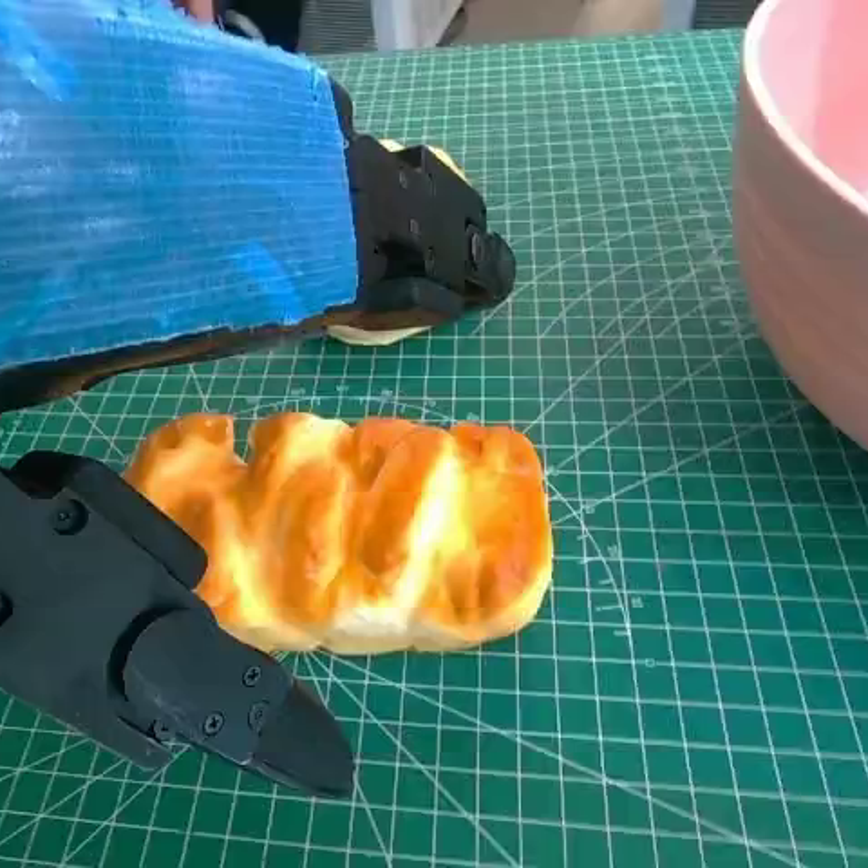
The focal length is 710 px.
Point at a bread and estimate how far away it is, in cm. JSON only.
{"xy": [348, 530], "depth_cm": 16.3}
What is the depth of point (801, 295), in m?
0.160
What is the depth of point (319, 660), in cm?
18.7
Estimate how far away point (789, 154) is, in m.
0.145
